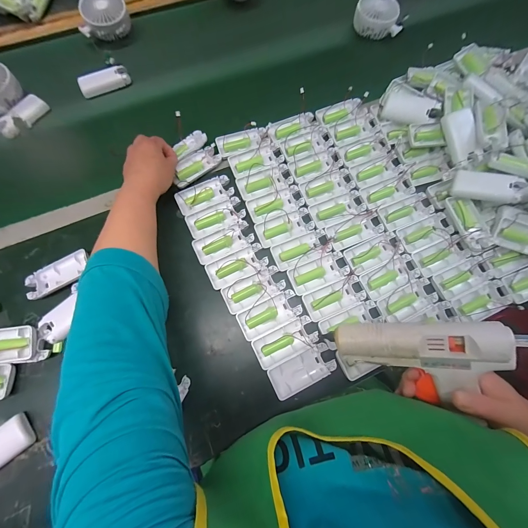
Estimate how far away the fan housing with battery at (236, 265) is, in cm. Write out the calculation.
Edge pixels: (212, 284), (267, 260)
Physical size ≈ 9.4 cm
Size in the image = √((267 - 212)² + (284 - 260)²) = 60 px
Focal length ≈ 270 px
Distance = focal length × physical size / size in the image = 270 × 9.4 / 60 = 42.3 cm
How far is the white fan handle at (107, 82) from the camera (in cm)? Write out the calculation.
Edge pixels: (80, 89), (128, 74)
Physical size ≈ 9.9 cm
Size in the image = √((128 - 80)² + (89 - 74)²) = 50 px
Distance = focal length × physical size / size in the image = 270 × 9.9 / 50 = 53.5 cm
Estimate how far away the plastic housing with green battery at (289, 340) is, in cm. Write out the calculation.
Edge pixels: (258, 361), (316, 331)
Physical size ≈ 9.8 cm
Size in the image = √((316 - 258)² + (361 - 331)²) = 65 px
Distance = focal length × physical size / size in the image = 270 × 9.8 / 65 = 40.7 cm
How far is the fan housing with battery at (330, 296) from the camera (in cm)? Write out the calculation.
Edge pixels: (306, 310), (361, 286)
Physical size ≈ 9.3 cm
Size in the image = √((361 - 306)² + (310 - 286)²) = 60 px
Distance = focal length × physical size / size in the image = 270 × 9.3 / 60 = 41.9 cm
